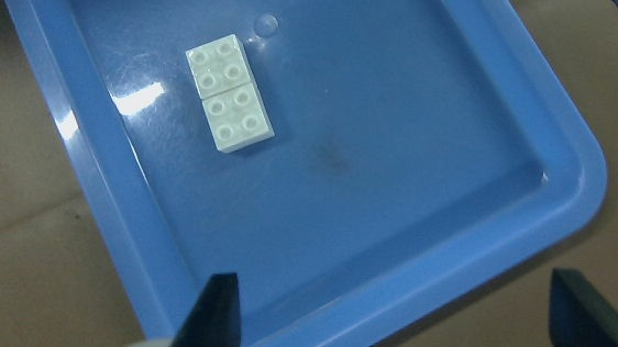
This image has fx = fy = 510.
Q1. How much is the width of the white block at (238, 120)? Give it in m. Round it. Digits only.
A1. 0.03

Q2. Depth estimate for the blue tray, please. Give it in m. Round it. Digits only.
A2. 0.31

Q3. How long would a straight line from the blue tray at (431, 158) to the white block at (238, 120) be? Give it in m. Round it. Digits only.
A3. 0.12

